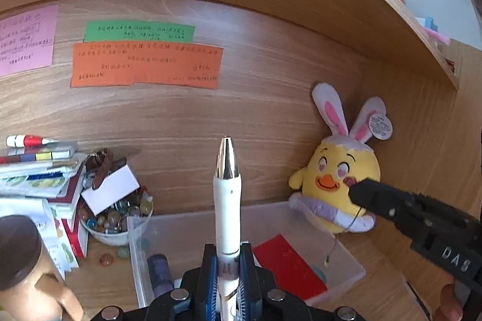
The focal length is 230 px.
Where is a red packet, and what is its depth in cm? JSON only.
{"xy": [293, 275], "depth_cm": 27.3}
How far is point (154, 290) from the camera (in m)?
0.230
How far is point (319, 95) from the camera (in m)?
0.357
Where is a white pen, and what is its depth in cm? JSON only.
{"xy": [226, 180], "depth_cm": 8.6}
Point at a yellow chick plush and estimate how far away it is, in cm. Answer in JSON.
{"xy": [342, 161], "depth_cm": 34.6}
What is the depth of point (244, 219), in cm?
31.8
